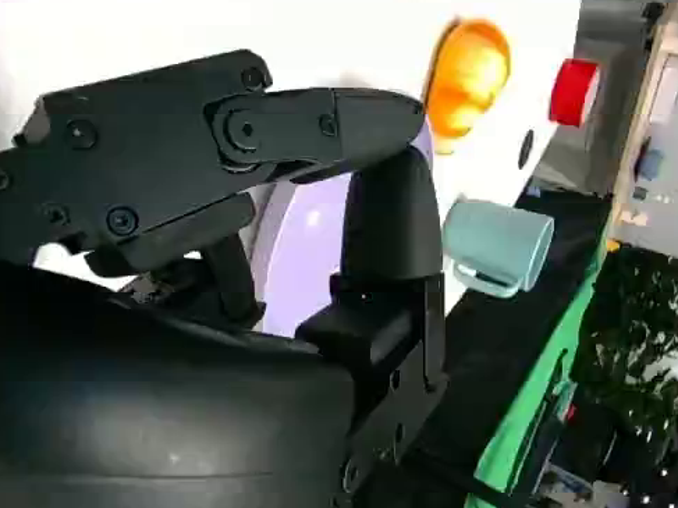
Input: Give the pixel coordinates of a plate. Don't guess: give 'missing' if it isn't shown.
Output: (308, 234)
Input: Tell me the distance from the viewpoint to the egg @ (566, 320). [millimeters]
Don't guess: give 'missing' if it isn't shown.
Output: missing
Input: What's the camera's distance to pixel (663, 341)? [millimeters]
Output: 3727
